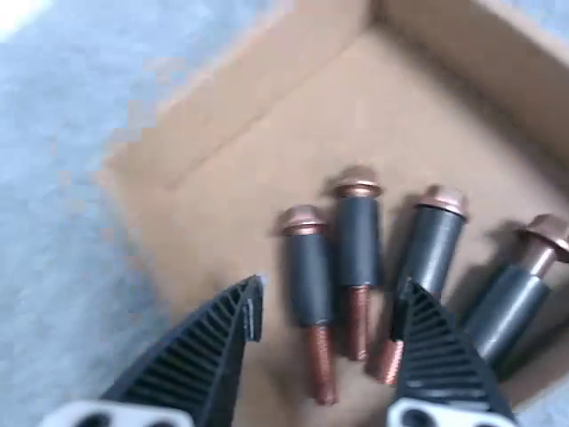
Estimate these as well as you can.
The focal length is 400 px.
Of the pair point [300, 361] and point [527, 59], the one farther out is point [300, 361].
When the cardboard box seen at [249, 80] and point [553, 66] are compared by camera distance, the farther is the cardboard box seen at [249, 80].
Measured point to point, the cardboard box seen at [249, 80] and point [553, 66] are 113mm apart.
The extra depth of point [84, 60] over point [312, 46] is 68mm.
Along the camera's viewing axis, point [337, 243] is 160mm out.
